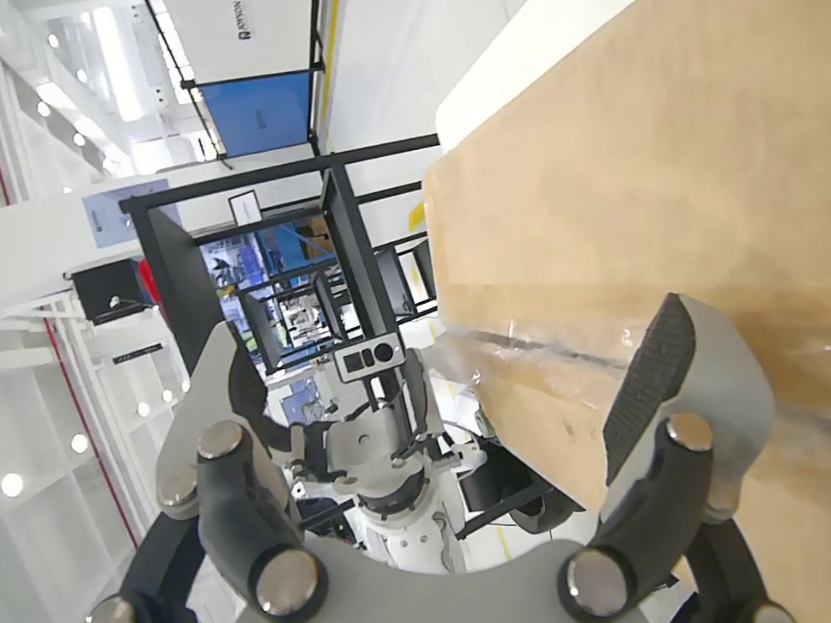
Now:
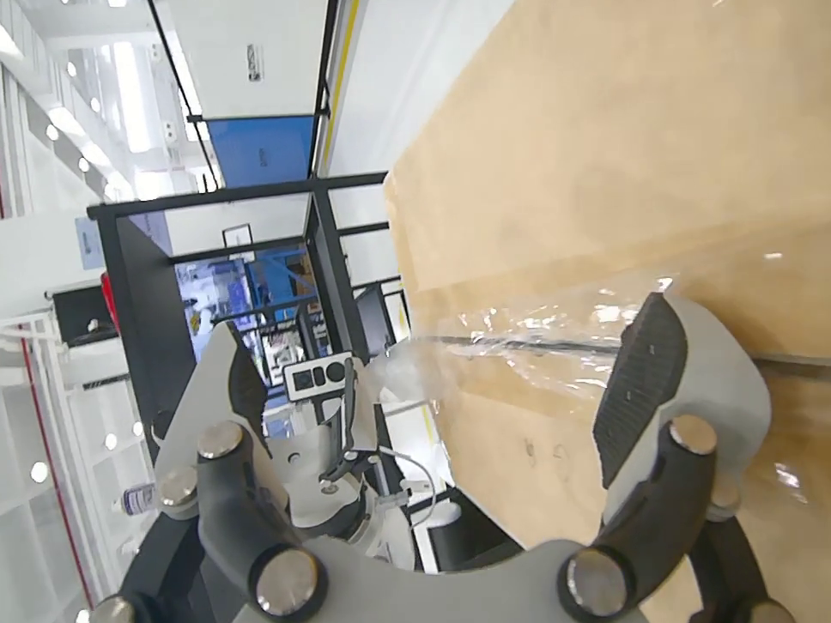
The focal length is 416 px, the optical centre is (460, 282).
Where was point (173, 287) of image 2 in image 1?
[201, 265]
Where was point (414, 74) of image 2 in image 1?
[411, 23]
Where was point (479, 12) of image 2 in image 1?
out of view
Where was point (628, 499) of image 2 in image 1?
on the gripper
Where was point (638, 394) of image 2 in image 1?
on the gripper
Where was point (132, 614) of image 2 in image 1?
on the gripper
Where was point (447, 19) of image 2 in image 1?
out of view
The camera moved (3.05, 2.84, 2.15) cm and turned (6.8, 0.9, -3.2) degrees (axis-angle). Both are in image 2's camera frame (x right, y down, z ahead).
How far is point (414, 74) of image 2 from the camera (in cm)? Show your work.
Same point in image 1: (411, 23)
Lens distortion: too large to triangulate
Depth by eye ≈ 204.5 cm
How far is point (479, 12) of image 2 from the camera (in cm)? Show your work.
Same point in image 1: out of view, so can't triangulate
Depth by eye ≈ 145.0 cm
